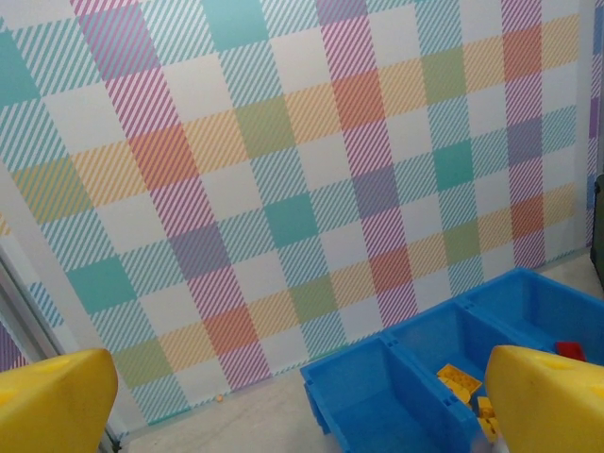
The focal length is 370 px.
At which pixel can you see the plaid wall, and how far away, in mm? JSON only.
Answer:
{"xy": [283, 170], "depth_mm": 655}

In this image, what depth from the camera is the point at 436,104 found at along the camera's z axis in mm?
695

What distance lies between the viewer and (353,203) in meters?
0.709

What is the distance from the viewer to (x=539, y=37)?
0.712 m

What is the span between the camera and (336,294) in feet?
2.485

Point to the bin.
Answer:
(326, 396)

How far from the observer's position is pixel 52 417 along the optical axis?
0.234 ft

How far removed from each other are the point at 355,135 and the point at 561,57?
466 millimetres

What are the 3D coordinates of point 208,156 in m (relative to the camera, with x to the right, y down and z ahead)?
(-0.147, -0.119, 0.613)

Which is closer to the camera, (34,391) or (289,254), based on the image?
(34,391)

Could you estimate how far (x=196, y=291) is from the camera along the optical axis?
67.6 cm

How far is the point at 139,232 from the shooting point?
61.9cm

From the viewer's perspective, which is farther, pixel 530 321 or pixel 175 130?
pixel 530 321

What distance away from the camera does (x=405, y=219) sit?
75.1 centimetres

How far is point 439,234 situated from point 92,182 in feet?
2.167

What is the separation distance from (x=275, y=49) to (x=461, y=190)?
46.5 centimetres

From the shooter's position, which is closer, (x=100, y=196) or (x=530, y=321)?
(x=100, y=196)

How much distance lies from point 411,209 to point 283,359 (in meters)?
0.402

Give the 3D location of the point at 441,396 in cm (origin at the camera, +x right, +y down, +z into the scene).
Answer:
(18.8, 22.0, 47.9)
